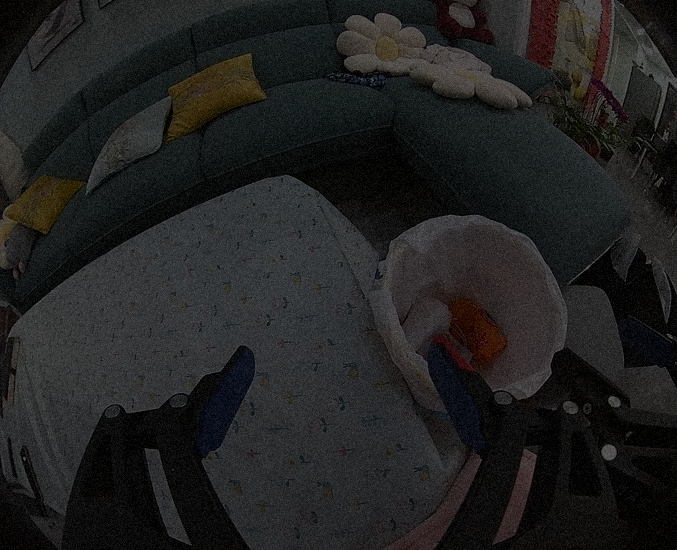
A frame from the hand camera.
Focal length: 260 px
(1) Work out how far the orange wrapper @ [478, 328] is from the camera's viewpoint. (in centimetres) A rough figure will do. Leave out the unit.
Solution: 40
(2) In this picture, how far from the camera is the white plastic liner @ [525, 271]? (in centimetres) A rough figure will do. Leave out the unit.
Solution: 31
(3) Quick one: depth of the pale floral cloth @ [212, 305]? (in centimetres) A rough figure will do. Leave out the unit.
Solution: 32
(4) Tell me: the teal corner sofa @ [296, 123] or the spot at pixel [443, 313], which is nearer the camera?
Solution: spot at pixel [443, 313]
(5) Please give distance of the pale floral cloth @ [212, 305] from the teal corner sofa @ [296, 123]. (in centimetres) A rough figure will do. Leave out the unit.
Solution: 67
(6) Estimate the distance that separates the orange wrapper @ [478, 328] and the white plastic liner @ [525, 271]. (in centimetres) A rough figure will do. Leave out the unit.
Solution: 13
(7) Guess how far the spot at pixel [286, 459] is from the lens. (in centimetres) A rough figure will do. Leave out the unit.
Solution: 21
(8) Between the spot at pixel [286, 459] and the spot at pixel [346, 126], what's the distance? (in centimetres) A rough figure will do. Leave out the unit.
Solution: 89
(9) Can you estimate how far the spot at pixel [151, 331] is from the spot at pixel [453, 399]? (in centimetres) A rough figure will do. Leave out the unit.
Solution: 39
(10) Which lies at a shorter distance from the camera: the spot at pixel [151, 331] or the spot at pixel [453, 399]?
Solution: spot at pixel [453, 399]
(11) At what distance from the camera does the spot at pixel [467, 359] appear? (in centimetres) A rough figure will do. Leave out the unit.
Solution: 39
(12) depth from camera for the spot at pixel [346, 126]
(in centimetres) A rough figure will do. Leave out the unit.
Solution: 77
